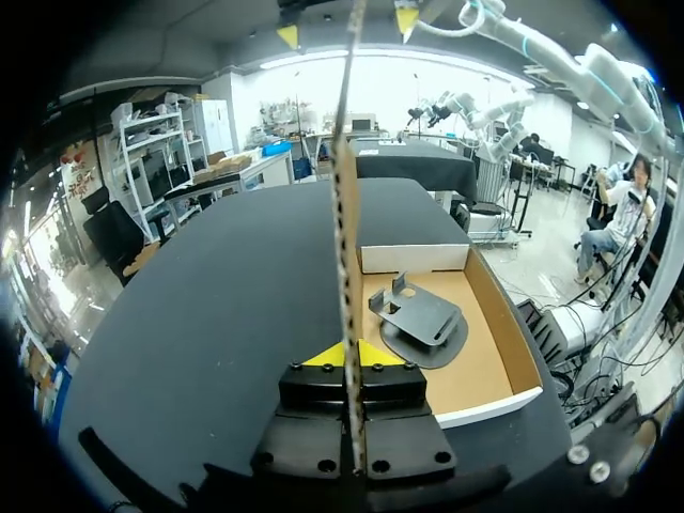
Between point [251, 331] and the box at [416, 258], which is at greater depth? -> the box at [416, 258]
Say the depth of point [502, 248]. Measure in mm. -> 1623 millimetres
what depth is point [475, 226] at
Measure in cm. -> 150 centimetres
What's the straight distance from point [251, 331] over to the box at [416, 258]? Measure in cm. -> 22 centimetres
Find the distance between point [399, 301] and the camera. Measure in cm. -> 23 centimetres
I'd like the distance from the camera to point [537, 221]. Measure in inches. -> 81 inches
